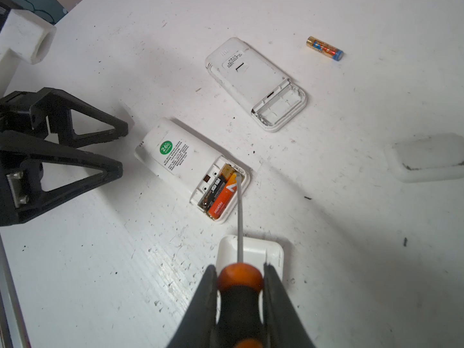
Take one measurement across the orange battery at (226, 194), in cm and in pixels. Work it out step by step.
Physical span ≈ 3.8 cm
Endpoints: (212, 217), (236, 179)
Span in the image = √((236 - 212)² + (217 - 179)²) = 45 px
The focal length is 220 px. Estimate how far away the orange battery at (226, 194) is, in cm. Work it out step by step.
Depth = focal length · physical span / span in the image = 220 · 3.8 / 45 = 18.6 cm
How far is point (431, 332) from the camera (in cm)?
13.6
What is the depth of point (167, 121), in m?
0.243
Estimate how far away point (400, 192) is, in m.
0.170
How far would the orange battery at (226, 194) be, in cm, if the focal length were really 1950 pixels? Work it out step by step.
Depth = focal length · physical span / span in the image = 1950 · 3.8 / 45 = 164.7 cm
